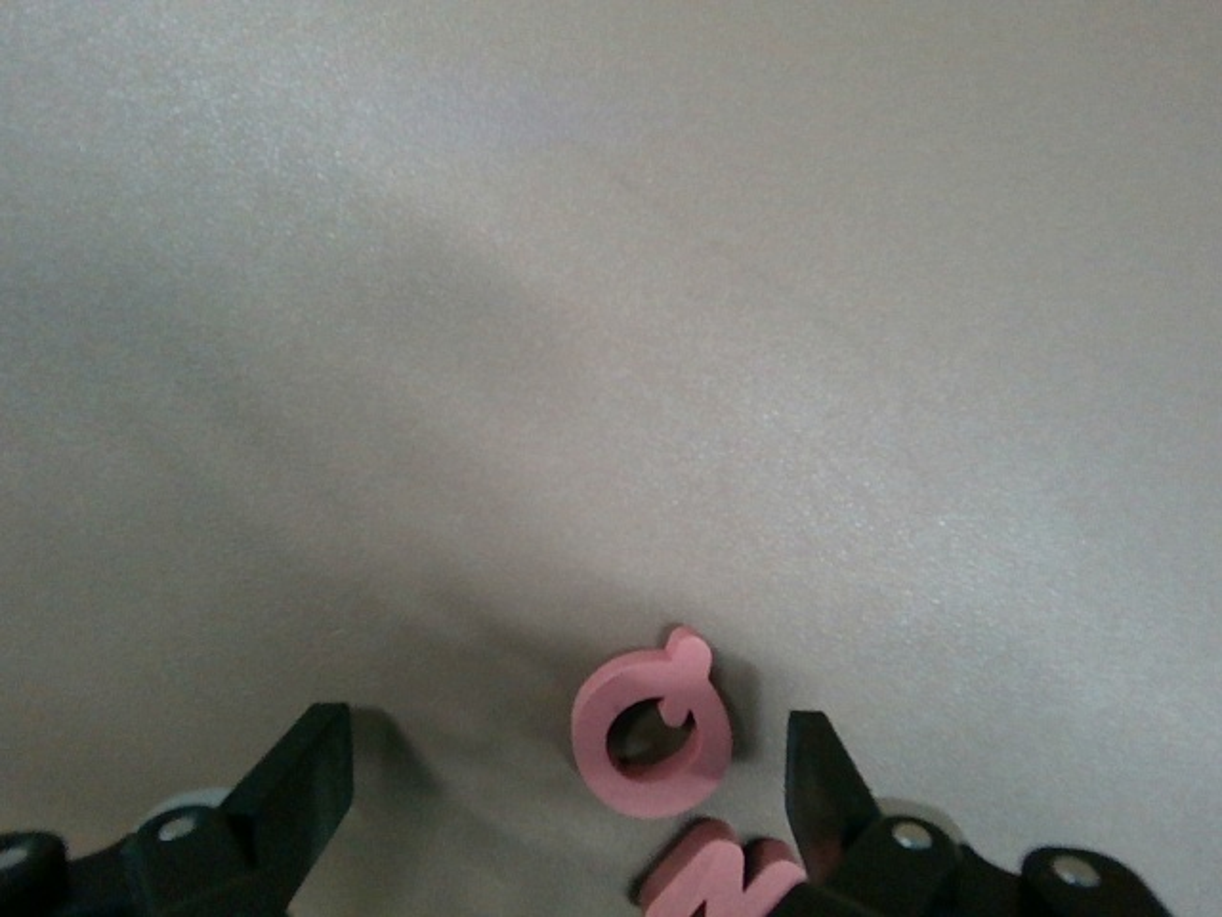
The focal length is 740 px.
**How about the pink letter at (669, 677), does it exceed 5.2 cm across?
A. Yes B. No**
B.

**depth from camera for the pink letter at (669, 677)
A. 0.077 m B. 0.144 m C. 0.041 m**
B.

